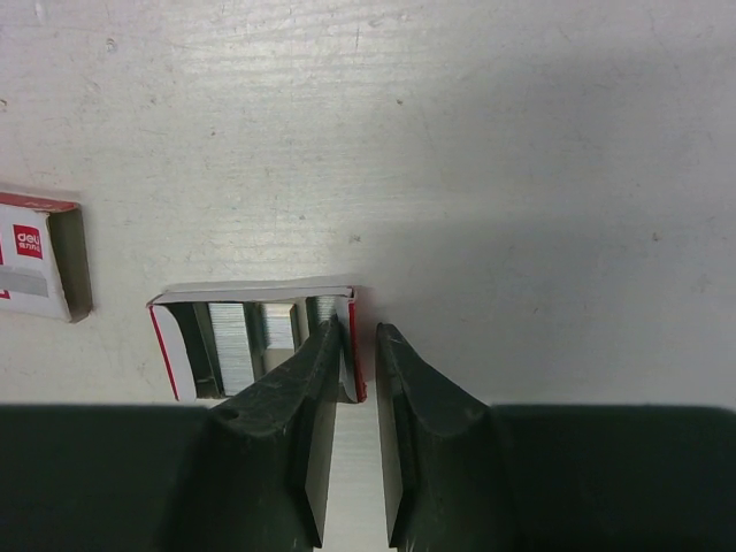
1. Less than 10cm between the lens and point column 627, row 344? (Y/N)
N
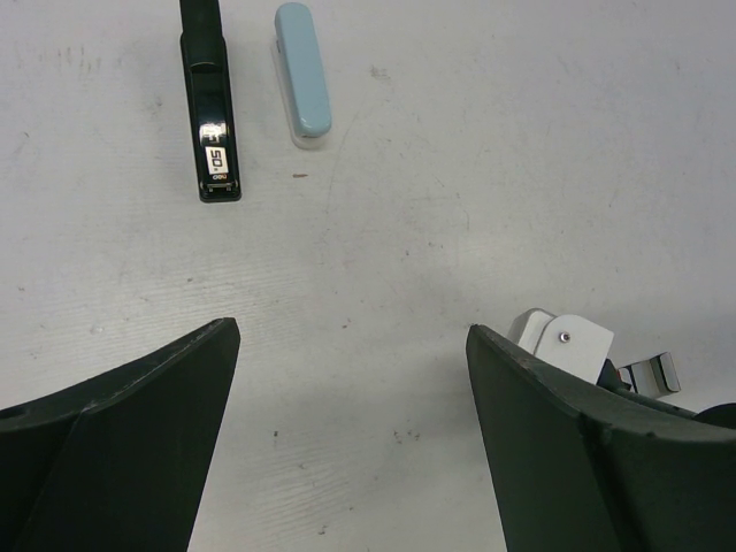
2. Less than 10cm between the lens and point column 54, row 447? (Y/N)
Y
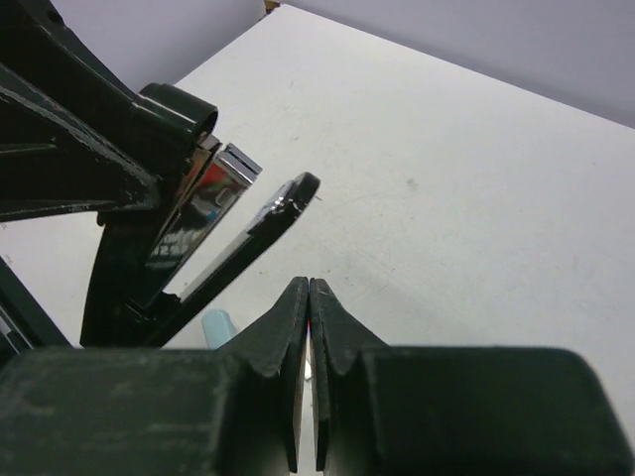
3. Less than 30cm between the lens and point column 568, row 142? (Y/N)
N
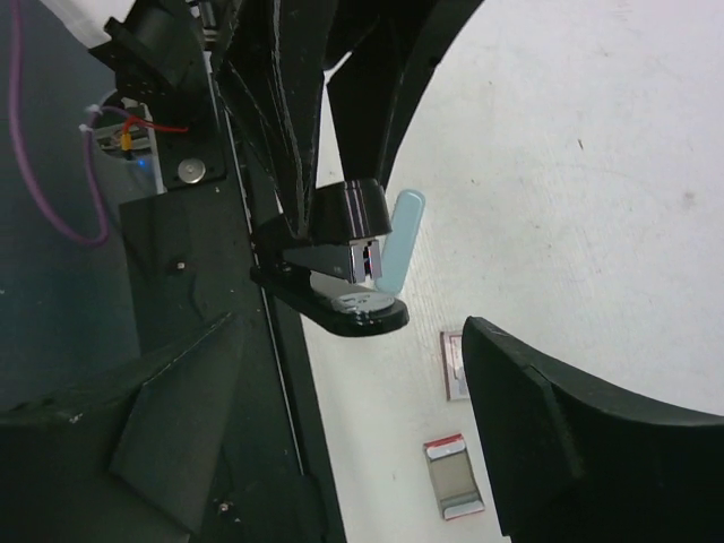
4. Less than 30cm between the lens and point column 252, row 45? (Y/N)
Y
